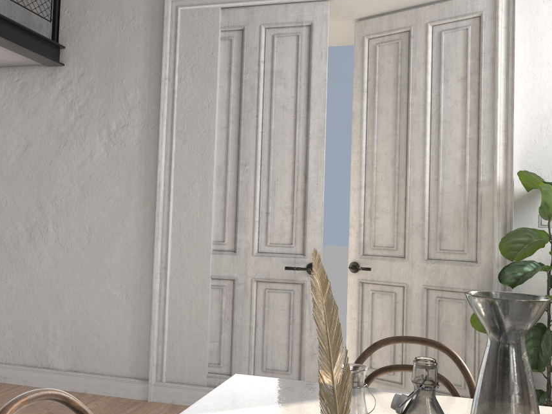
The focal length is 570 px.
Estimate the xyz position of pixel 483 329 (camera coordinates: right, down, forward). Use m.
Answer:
(1.21, 0.72, 3.33)

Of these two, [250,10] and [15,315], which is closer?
[250,10]

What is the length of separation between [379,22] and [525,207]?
1660 mm

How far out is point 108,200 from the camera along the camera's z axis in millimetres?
4243

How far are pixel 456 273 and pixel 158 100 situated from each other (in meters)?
2.41

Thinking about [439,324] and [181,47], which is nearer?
[439,324]

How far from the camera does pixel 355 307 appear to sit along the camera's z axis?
4.12 meters

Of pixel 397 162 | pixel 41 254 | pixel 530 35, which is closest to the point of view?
pixel 530 35

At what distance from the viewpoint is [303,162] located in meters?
3.91

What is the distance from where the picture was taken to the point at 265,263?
392cm

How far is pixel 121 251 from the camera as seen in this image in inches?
165

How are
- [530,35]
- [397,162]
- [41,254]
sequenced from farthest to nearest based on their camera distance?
[41,254] > [397,162] > [530,35]

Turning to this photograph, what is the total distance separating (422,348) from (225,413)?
2619 millimetres

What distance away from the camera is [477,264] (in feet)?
11.7

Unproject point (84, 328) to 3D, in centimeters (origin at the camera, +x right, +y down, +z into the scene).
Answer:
(-143, 90, 425)

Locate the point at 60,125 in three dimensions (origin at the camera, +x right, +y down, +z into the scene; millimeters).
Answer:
(-1659, -629, 4382)

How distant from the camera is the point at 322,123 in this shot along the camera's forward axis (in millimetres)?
3862

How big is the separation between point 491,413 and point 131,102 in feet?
12.6

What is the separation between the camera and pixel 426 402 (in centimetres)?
75

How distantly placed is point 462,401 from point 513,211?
6.94 feet

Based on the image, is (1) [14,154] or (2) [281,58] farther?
(1) [14,154]

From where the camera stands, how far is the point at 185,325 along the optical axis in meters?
4.03

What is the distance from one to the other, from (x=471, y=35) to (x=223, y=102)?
173cm
